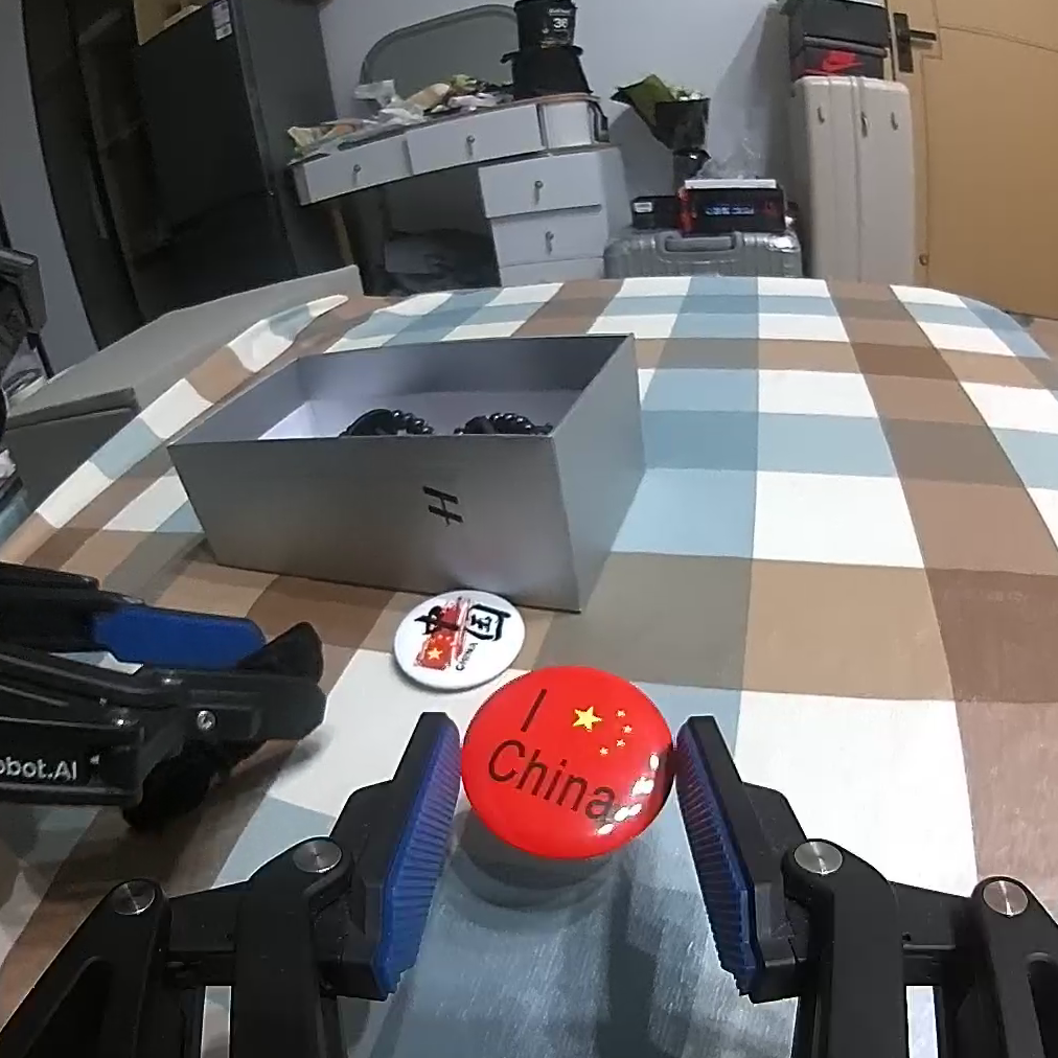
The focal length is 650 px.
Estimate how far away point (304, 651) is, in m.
0.187
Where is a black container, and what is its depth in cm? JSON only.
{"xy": [545, 17], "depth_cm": 124.4}
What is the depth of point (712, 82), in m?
1.579
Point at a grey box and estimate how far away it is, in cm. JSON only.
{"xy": [522, 516], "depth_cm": 19.6}
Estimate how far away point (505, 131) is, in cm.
143.0
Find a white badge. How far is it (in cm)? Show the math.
Position in the image: (458, 640)
Edge pixels: (394, 655), (524, 625)
Apparent size = sqrt((524 - 394)^2 + (655 - 625)^2) = 133 px
Real size: about 4.3 cm
Depth = focal length * real size / apparent size = 650 * 4.3 / 133 = 21.0 cm
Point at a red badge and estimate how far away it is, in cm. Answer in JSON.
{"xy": [568, 748], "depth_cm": 12.2}
